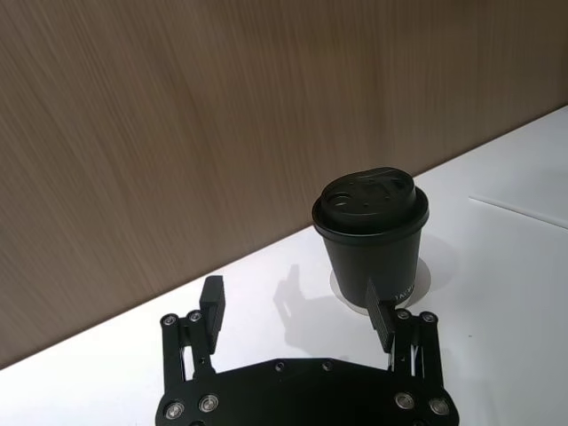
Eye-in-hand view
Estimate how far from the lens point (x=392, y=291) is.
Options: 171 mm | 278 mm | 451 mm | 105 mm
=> 278 mm
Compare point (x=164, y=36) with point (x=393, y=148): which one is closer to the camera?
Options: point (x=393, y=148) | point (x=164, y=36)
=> point (x=164, y=36)
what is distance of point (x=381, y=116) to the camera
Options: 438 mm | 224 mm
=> 438 mm
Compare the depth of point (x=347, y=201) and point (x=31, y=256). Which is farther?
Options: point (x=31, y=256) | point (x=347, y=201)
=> point (x=31, y=256)
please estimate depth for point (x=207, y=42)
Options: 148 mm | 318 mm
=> 318 mm
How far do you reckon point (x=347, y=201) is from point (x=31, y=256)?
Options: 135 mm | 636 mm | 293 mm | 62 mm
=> 293 mm
